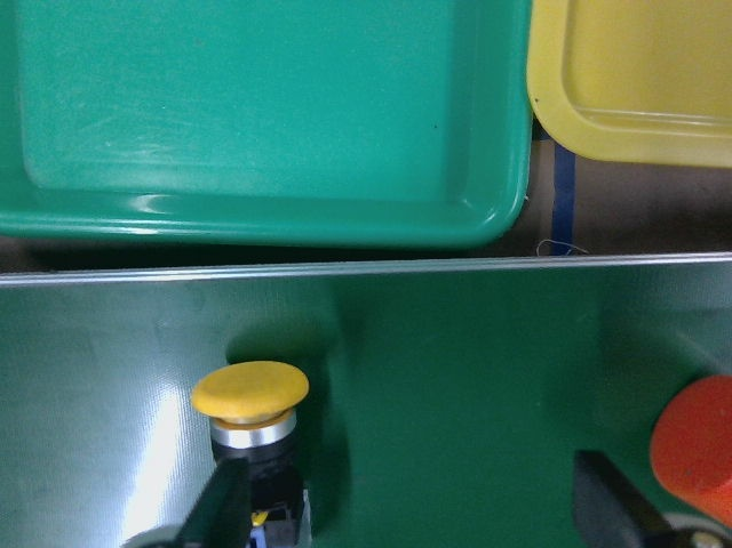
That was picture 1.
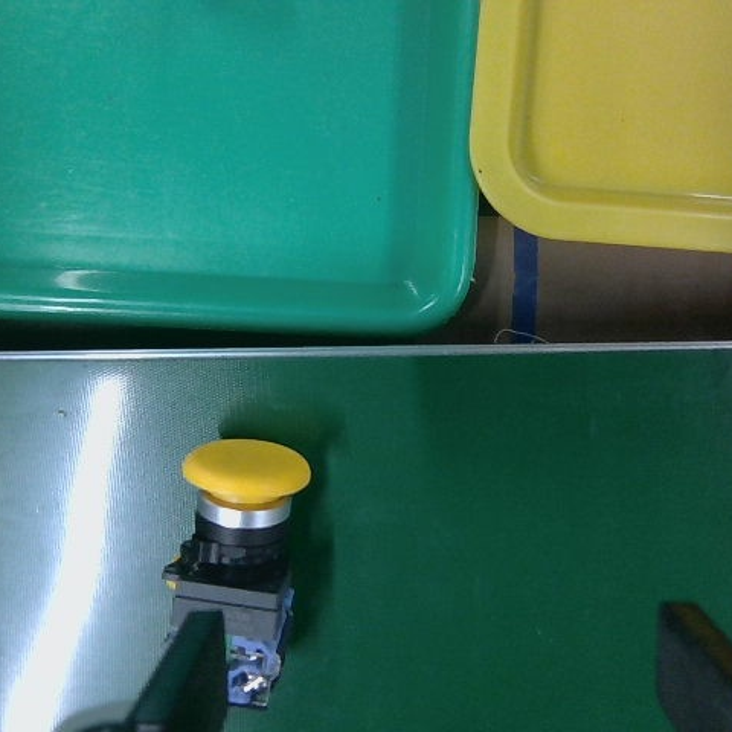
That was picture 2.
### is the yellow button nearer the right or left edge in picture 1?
Left.

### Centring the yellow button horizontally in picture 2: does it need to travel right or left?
Right.

